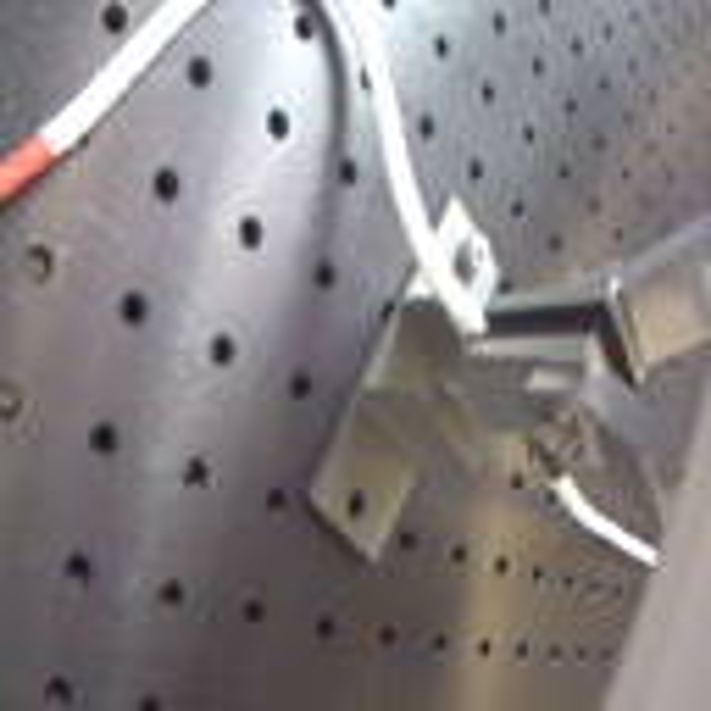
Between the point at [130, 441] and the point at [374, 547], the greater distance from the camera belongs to the point at [374, 547].
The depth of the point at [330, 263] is 16.7 centimetres.
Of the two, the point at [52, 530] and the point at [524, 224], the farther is the point at [524, 224].
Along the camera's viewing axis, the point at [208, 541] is 14.6 centimetres out.
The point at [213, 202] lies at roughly 14.5 centimetres from the camera.
